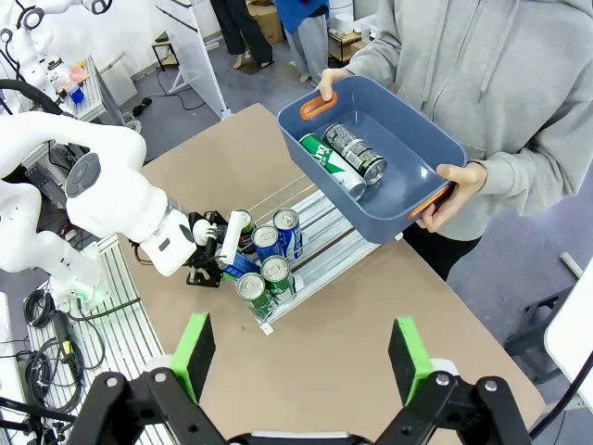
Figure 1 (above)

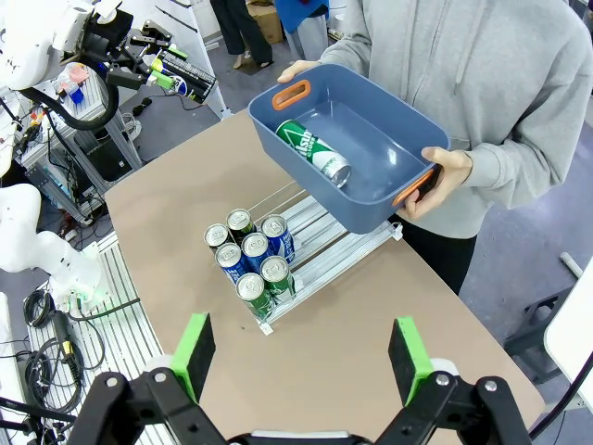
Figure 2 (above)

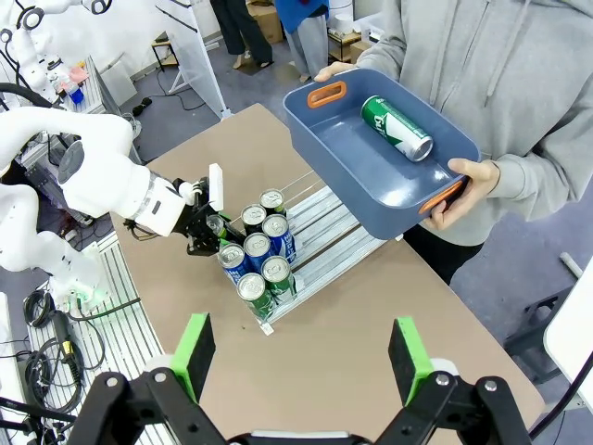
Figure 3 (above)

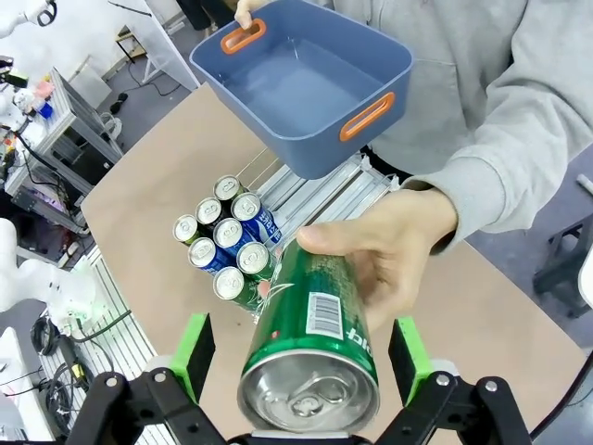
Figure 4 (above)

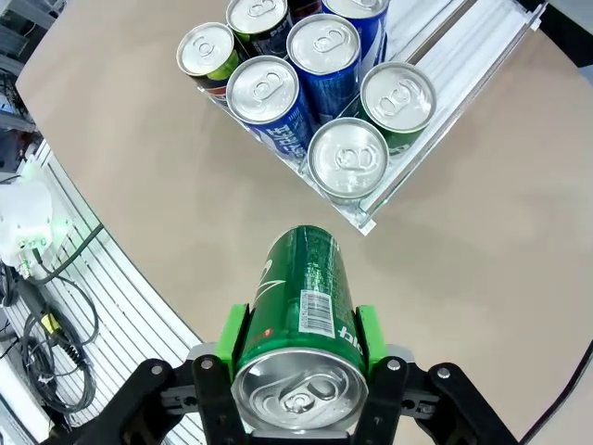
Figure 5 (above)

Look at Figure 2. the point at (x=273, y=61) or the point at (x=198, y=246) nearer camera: The point at (x=198, y=246)
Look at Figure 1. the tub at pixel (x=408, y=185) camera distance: 1.7ft
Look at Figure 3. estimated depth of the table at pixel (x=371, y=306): 2.2ft
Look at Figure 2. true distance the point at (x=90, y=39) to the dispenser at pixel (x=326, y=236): 2.1ft
